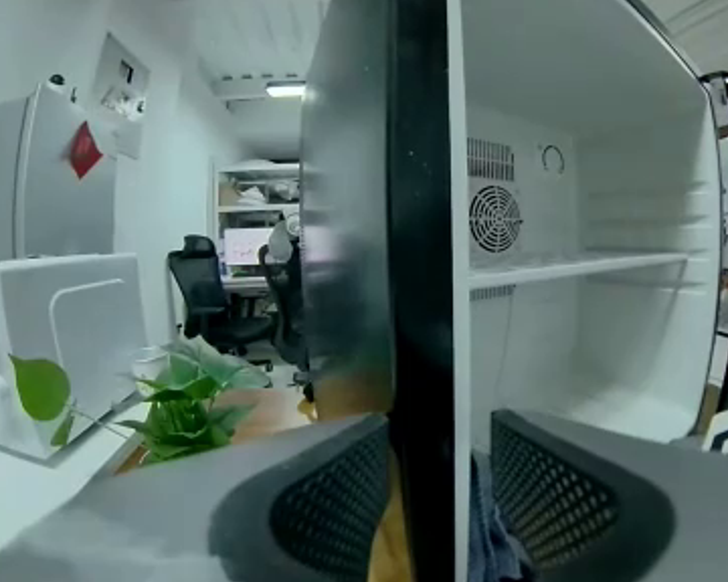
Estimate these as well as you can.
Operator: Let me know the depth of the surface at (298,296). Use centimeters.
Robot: Maybe 167.4 centimeters.
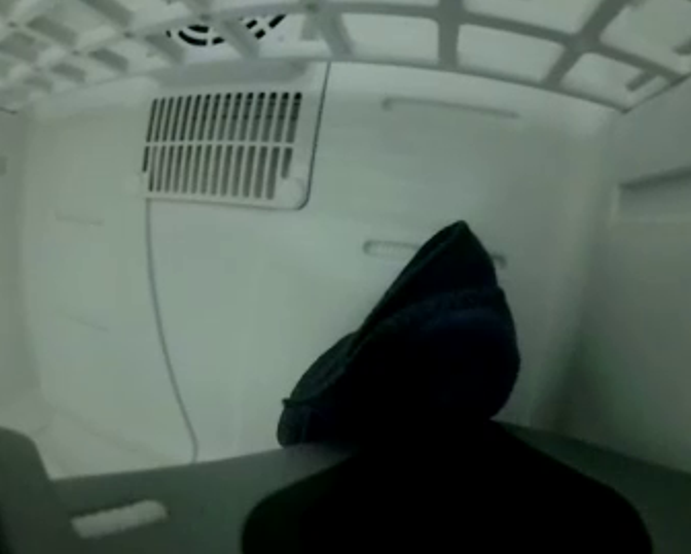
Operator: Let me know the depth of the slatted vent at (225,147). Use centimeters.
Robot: Maybe 14.3 centimeters.
